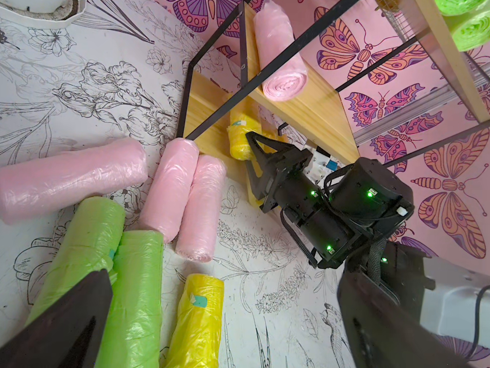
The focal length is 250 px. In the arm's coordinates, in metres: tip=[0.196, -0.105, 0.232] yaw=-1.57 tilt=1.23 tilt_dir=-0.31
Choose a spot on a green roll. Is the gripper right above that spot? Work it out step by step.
Green roll: at (85, 243)
Going straight down, the gripper lands at: (70, 321)
Gap right in the image ≈ -0.019 m, ignoring height (the point only appears right of the landing spot because of the viewpoint)
Gap up in the image ≈ 0.054 m
Image right, in the arm's axes = (cos(yaw), sin(yaw)) = (cos(-1.57), sin(-1.57)) = (0.001, -1.000)
Image up, in the arm's axes = (-sin(yaw), cos(yaw)) = (1.000, 0.001)
Move = gap right · image right + gap up · image up = -0.019 · (0.001, -1.000) + 0.054 · (1.000, 0.001) = (0.054, 0.019) m
Target = tip + move = (0.196, -0.105) + (0.054, 0.019) = (0.250, -0.086) m
Length of the move = √(0.054² + 0.019²) = 0.057 m
Lined up (within 0.02 m)? 0.057 ≥ 0.02, so no
